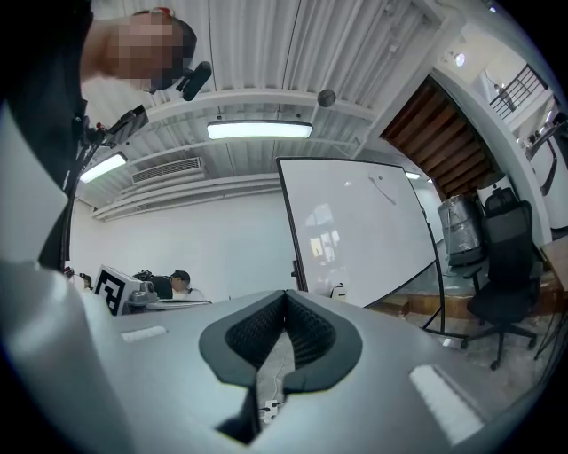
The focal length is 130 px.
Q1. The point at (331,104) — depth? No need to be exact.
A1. About 1.1 meters.

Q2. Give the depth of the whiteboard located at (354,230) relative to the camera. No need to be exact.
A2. About 0.7 meters.

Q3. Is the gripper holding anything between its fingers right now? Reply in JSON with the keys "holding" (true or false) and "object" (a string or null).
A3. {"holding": false, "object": null}

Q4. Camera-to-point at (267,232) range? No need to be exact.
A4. About 2.6 meters.

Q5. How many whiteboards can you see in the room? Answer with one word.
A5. One

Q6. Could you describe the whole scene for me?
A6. This is a wide fisheye view of a bright indoor workspace with white walls and a white corrugated ceiling, seen from just behind a gripper with dark, textured fingers. A whiteboard on a stand is in the middle, with a black office chair and the underside of some wooden stairs to the right. A person in dark clothing leans in at the upper left, and someone in a dark cap is visible in the background.

